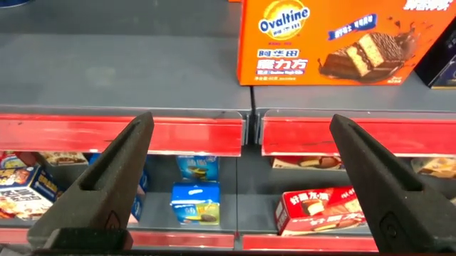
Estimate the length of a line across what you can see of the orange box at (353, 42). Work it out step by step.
Actual size ≈ 18.1 cm
Edge pixels: (239, 42), (434, 42)
Size in pixels = 434 - 239 = 195 px
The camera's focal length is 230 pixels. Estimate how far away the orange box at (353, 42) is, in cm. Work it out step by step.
Depth = focal length × actual size / size in pixels = 230 × 18.1 / 195 = 21.3 cm
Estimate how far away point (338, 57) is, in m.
0.229
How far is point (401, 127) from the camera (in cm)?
23.0
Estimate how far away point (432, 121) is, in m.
0.227
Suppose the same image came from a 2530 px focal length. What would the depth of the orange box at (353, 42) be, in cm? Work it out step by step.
Depth = focal length × actual size / size in pixels = 2530 × 18.1 / 195 = 234.8 cm
